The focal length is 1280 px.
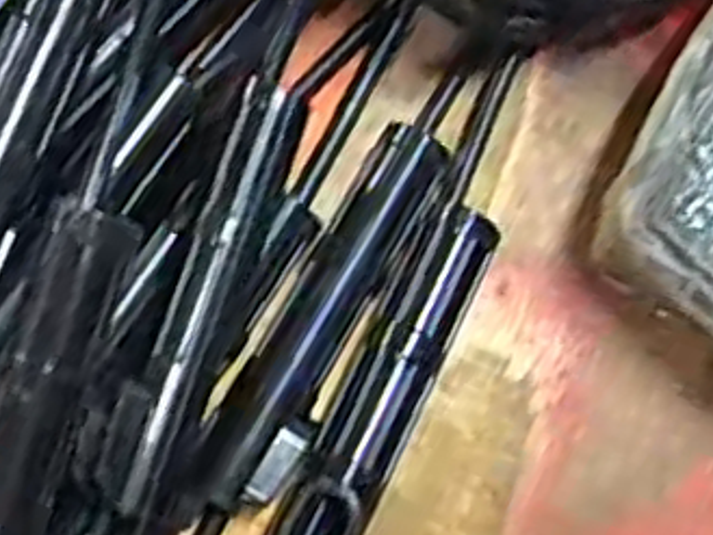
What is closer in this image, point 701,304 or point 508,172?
point 701,304

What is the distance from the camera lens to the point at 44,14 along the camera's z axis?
1.383 ft

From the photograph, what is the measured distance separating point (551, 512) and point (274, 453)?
0.105m

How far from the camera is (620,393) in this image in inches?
18.84

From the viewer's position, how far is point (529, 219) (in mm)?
495

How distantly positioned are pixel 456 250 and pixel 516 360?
0.053m

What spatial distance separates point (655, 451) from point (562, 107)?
13.9cm

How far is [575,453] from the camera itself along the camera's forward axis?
18.54 inches

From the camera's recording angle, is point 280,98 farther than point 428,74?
No

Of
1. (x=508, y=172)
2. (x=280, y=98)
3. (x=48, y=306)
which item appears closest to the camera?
(x=48, y=306)

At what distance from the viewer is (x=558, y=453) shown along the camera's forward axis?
0.471 metres

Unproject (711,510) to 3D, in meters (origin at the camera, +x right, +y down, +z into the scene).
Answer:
(0.131, 0.090, 0.463)

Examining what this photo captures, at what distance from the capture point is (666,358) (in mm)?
491

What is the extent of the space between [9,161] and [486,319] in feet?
0.602

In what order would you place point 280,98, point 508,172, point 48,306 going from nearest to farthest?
point 48,306 → point 280,98 → point 508,172

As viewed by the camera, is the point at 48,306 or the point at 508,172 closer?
the point at 48,306

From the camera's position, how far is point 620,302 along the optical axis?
49.3 cm

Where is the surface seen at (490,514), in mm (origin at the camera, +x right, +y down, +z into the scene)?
(49, 90, 462)

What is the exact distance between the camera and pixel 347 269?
0.463 metres

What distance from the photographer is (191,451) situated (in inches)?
17.96

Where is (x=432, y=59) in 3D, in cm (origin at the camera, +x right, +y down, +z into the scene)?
(3.0, -8.1, 50.6)

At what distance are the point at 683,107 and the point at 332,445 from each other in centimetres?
17.1

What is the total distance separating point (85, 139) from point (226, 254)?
64mm
